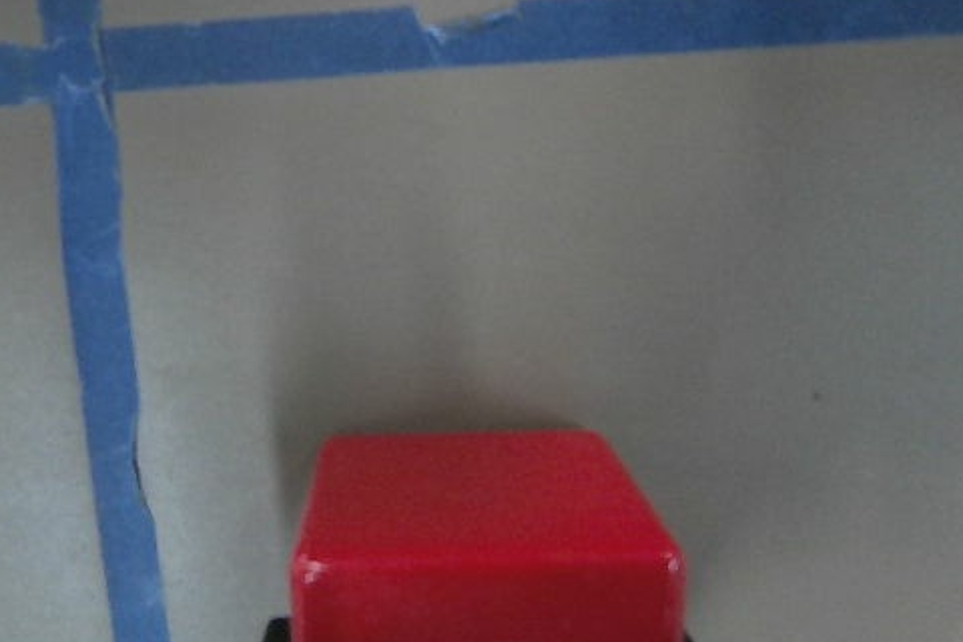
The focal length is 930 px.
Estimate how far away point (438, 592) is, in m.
0.115
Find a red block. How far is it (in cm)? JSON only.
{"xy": [488, 580], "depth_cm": 11.4}
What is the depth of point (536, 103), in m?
0.152
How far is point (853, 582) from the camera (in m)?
0.169
